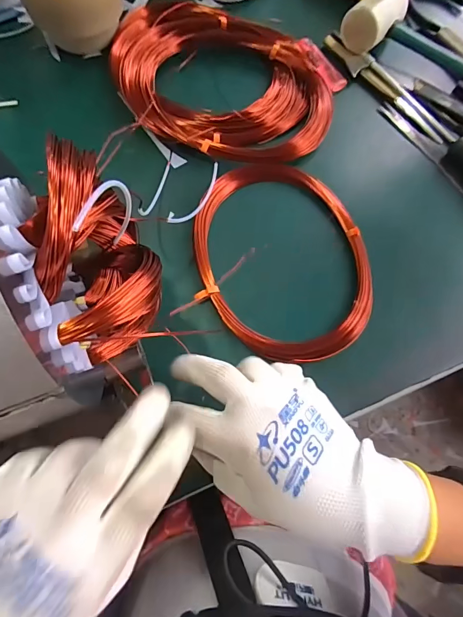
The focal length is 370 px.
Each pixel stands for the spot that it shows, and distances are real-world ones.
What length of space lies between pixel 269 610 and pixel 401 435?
2.994 ft

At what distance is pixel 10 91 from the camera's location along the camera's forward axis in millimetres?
421

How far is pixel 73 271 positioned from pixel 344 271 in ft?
0.808

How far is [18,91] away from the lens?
0.421 m

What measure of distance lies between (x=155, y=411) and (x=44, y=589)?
9.1 cm

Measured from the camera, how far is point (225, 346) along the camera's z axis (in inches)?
13.06

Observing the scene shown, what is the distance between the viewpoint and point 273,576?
31.9cm

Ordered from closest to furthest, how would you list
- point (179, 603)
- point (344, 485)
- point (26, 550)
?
1. point (26, 550)
2. point (344, 485)
3. point (179, 603)

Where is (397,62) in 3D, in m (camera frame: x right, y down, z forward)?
(0.217, -0.322, 0.487)

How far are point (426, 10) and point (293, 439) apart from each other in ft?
1.973

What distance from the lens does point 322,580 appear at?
13.37 inches

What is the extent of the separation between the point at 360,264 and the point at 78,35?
38.7cm

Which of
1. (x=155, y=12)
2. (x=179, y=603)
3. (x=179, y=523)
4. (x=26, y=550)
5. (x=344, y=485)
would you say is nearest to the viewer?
(x=26, y=550)

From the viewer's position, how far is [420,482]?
0.735 ft

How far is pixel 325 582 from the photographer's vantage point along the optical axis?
338 mm

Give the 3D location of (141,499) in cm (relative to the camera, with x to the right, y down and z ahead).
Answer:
(-4.5, 9.5, 18.6)

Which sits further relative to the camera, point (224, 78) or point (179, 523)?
point (224, 78)

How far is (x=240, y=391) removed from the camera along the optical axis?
0.746 ft

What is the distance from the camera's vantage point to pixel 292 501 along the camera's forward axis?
20.7 cm

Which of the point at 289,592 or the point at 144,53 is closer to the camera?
the point at 289,592

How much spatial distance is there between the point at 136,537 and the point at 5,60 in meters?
0.522

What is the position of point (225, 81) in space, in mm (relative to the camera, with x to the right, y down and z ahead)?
(-8, -279, 458)

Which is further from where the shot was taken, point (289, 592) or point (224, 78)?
point (224, 78)
